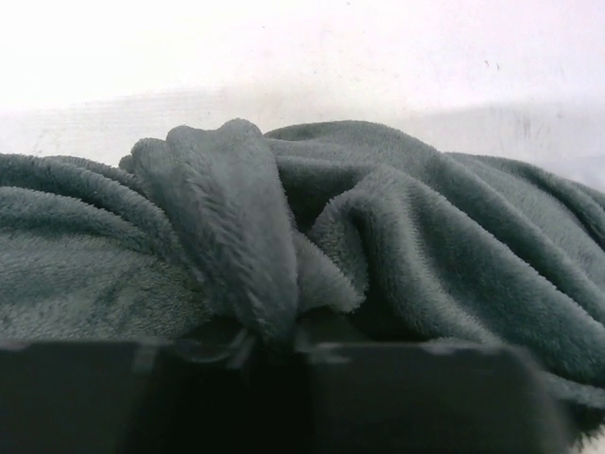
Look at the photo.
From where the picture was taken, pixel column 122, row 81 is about 34.9 centimetres away.
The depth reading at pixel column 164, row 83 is 35.6 centimetres.
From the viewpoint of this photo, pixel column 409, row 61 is 41.3 centimetres away.
